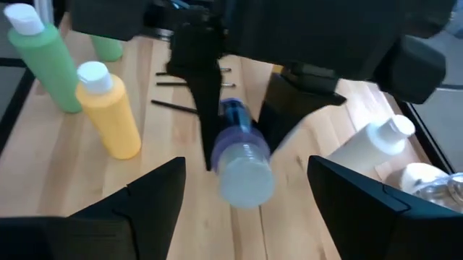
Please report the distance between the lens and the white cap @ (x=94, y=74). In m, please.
roughly 0.229 meters
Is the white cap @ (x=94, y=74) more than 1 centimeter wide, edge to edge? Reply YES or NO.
YES
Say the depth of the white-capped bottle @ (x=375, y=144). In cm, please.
roughly 27.9 centimeters
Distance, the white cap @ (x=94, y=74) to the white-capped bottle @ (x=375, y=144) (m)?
roughly 0.318 meters
